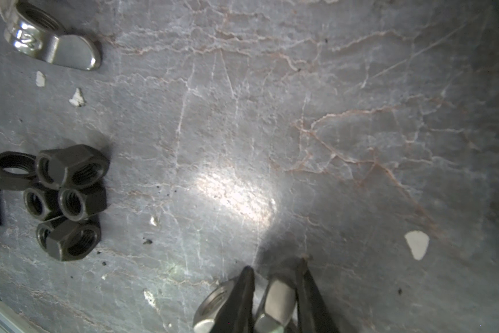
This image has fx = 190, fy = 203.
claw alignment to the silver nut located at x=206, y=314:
3.1 cm left; 1.1 cm down.
